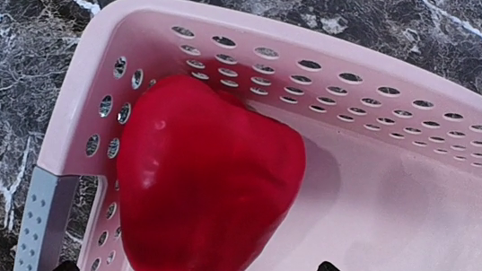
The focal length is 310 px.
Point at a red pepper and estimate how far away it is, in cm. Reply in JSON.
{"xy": [211, 170], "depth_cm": 10.0}
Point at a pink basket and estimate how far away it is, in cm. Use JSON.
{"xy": [393, 206], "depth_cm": 14.4}
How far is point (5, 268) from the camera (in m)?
0.181
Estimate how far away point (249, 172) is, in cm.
9.9
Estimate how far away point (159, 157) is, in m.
0.100
